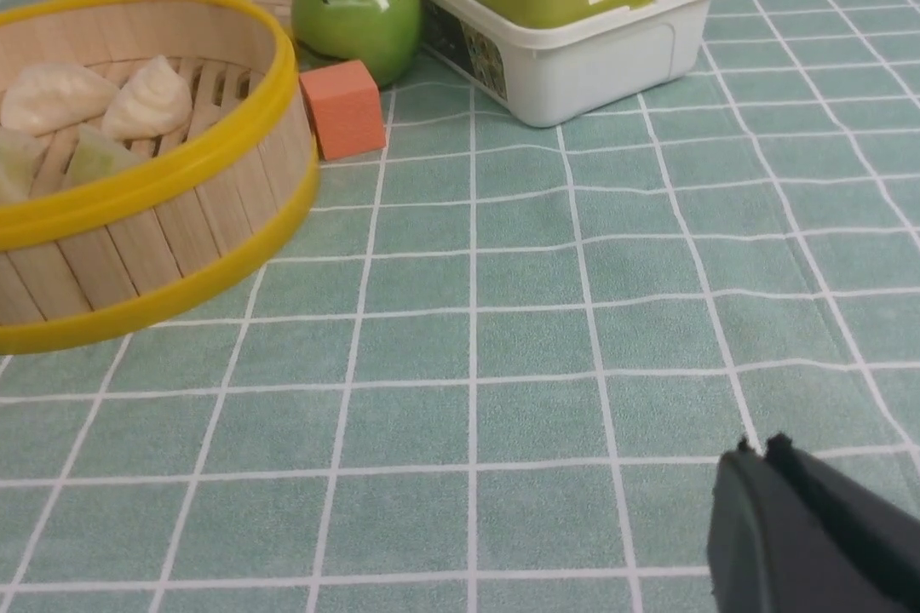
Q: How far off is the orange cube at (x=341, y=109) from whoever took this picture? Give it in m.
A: approx. 0.399 meters
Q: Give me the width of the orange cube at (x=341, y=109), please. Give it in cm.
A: approx. 3.6 centimeters
